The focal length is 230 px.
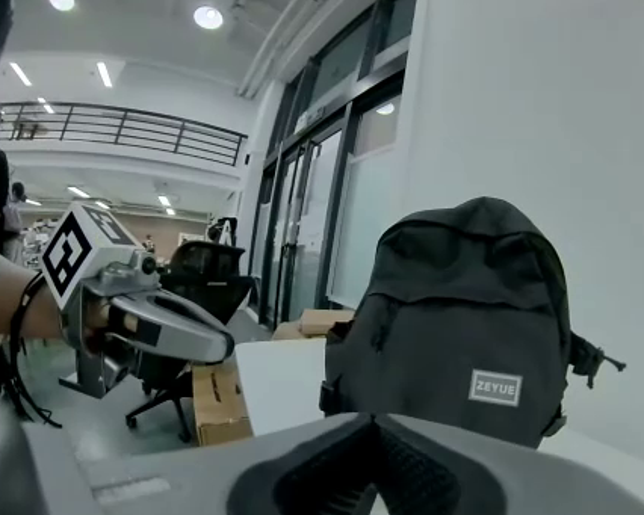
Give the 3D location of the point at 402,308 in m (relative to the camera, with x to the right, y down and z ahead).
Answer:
(0.090, 0.056, 0.240)

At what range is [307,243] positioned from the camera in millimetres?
2497

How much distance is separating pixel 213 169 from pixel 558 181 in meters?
5.48

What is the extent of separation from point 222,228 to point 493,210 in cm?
416.4

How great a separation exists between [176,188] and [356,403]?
615.6 cm

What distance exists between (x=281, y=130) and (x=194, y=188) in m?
2.42

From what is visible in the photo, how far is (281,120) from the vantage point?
419.0 cm

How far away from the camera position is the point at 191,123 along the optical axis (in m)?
4.51

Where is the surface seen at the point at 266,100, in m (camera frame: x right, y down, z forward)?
(-1.163, -3.117, 4.304)

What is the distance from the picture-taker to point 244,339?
103.63 inches

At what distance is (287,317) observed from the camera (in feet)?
8.93

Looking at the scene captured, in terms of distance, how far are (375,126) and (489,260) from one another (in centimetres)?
204.6

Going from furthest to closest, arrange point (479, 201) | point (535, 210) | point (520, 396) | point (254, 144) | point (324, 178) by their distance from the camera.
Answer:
point (254, 144) > point (324, 178) > point (535, 210) > point (479, 201) > point (520, 396)

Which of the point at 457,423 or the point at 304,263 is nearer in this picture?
the point at 457,423

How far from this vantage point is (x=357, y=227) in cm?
184.7

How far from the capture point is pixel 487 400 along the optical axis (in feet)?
0.50

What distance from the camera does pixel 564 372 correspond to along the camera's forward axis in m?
0.13

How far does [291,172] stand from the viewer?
3246 millimetres

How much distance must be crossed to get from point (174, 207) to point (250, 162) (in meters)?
3.08

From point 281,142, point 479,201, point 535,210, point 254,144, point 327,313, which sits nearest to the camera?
point 479,201

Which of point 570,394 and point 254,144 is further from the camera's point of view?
point 254,144

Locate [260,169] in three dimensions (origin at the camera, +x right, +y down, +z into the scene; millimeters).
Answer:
(-1157, -1644, 4321)

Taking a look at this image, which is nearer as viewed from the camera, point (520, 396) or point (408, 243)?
point (520, 396)
